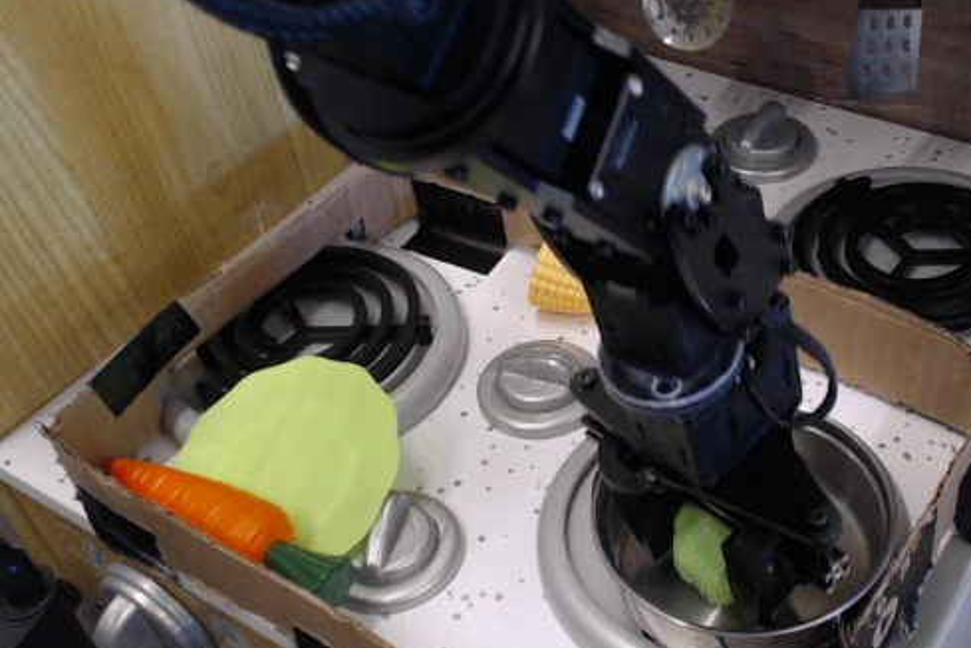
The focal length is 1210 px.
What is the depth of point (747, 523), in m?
0.359
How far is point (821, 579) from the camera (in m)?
0.346
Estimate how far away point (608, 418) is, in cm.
37.1
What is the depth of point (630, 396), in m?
0.316
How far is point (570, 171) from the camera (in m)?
0.239
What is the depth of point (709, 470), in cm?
34.0
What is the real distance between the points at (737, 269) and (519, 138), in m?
0.083
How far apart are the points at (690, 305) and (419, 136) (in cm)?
10.7
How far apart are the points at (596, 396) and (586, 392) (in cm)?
0.4
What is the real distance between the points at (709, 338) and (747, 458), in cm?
5.5
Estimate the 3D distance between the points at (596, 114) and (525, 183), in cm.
2.1
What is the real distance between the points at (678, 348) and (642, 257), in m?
0.024
